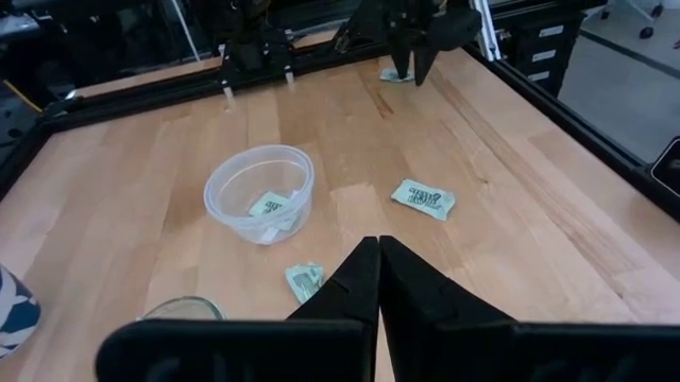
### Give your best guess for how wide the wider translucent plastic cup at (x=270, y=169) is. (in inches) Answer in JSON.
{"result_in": 3.9}

